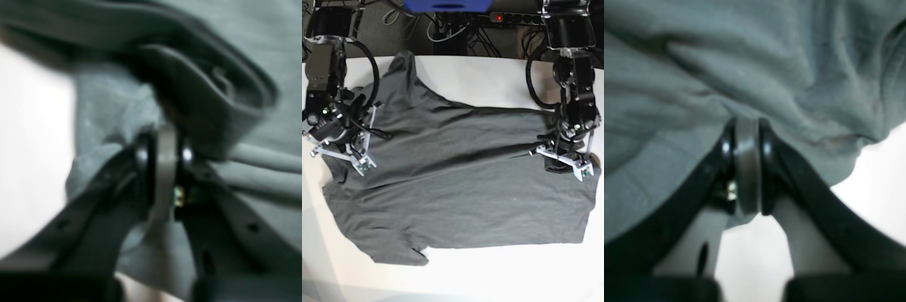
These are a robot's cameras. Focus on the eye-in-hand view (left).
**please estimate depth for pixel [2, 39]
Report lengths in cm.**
12.8 cm

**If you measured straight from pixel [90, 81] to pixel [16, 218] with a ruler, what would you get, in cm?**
8.7 cm

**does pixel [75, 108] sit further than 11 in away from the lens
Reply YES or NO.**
NO

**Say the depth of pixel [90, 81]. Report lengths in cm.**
12.6 cm

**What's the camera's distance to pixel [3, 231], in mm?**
129 mm

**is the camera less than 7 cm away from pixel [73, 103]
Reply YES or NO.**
NO

